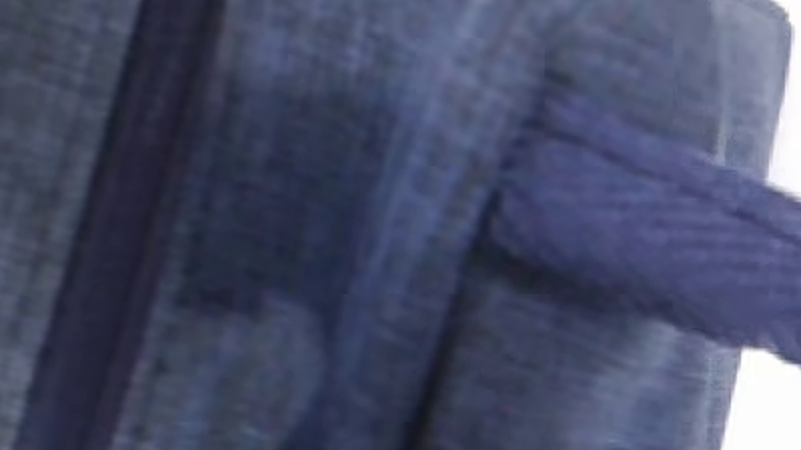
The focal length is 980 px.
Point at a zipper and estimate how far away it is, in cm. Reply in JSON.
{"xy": [93, 339], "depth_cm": 12.0}
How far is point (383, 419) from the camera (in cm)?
11.0
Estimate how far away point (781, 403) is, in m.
0.253
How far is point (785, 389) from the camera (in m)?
0.252
